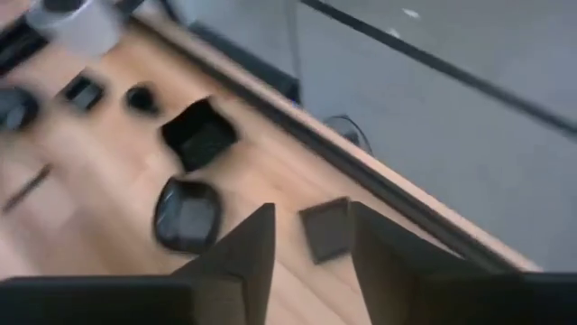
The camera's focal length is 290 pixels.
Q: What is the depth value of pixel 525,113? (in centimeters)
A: approx. 128.1 cm
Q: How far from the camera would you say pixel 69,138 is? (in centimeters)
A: approx. 43.0 cm
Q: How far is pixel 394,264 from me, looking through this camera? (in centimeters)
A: approx. 7.1 cm
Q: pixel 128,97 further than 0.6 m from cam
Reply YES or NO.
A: NO
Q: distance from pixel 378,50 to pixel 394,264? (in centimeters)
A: approx. 161.8 cm
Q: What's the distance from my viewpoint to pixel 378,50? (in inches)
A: approx. 59.0 in
